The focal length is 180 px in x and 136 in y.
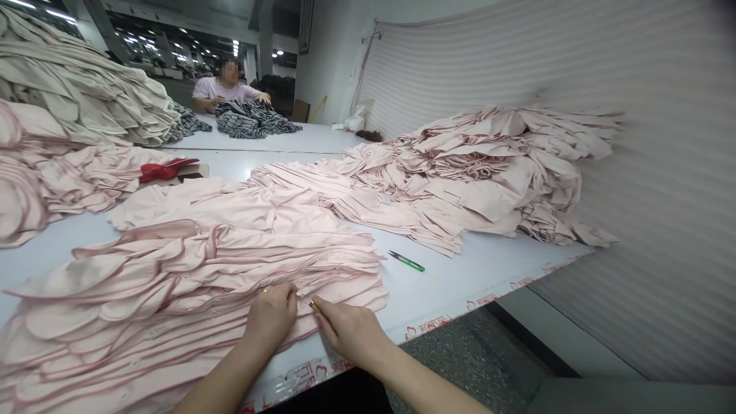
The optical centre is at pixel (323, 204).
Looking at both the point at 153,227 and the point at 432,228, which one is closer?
the point at 153,227

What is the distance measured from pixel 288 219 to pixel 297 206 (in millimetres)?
83

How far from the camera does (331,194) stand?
2.041 feet

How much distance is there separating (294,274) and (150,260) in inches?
9.86

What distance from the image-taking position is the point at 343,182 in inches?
27.05

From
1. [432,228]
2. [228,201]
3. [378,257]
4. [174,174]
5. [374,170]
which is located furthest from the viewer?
[374,170]

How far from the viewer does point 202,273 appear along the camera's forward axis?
0.332 m

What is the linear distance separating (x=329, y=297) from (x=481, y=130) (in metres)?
0.892

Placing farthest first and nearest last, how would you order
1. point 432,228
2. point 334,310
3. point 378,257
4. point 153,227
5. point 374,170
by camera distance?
point 374,170, point 432,228, point 378,257, point 153,227, point 334,310

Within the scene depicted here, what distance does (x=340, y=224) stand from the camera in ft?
1.927

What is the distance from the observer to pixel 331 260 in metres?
0.428

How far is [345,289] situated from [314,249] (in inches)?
5.30

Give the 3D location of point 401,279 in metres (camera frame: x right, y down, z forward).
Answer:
(0.198, 0.253, 0.458)

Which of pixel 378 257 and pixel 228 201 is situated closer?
pixel 378 257

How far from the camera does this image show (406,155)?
2.898 ft

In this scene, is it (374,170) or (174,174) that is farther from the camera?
(374,170)

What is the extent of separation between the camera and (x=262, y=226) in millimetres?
471

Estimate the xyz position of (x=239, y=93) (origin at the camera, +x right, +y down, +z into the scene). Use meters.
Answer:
(-0.810, -1.417, 1.713)

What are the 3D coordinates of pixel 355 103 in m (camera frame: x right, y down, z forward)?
(0.370, -1.593, 2.123)

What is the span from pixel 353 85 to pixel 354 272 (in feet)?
8.974

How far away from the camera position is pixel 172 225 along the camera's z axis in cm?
35.9

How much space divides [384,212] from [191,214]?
606mm

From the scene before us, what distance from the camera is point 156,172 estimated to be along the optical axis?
662 mm
